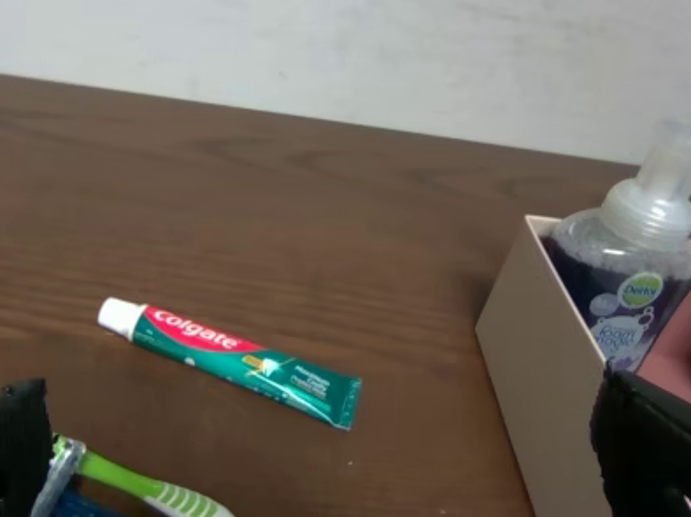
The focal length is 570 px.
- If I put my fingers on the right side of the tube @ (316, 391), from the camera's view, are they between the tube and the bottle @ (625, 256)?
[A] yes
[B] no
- A
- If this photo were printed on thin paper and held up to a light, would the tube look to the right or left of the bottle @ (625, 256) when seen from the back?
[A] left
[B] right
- B
